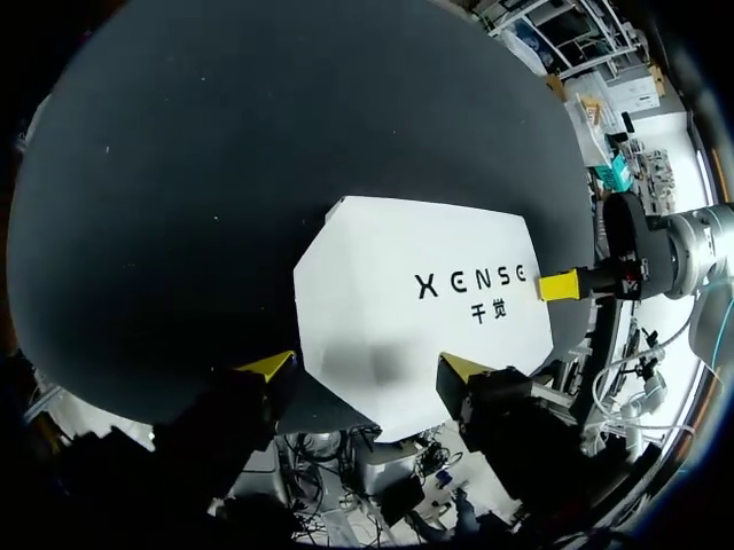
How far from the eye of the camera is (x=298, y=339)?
0.17 m

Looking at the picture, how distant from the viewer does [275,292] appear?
6.57 inches

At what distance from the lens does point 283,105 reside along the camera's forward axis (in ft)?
0.53

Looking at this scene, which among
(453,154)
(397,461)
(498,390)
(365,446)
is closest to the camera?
(498,390)

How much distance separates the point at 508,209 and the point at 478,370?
0.817 feet

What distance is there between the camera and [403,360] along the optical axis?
123 mm

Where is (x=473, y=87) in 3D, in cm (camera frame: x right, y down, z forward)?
(14.5, -25.5, 24.3)

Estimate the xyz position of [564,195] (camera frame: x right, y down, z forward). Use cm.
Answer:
(37.4, -14.2, 33.4)

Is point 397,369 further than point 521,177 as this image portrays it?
No

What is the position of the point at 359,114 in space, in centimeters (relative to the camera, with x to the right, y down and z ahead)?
(-0.8, -14.1, 18.6)

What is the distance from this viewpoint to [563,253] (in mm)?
324

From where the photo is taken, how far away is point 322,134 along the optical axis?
0.18 m

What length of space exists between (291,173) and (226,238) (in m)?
0.07

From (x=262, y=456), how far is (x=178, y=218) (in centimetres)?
91.4

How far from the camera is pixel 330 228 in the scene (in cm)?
14.2

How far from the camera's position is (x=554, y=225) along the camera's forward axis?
0.31 m

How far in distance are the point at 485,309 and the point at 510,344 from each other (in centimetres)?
4.1

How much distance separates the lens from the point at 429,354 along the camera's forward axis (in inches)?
5.12

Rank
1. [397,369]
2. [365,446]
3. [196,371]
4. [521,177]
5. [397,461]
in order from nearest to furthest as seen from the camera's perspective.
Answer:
[397,369] < [196,371] < [521,177] < [397,461] < [365,446]

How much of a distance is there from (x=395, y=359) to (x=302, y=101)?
0.21 metres

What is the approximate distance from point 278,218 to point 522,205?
29.6cm

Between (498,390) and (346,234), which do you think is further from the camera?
(346,234)
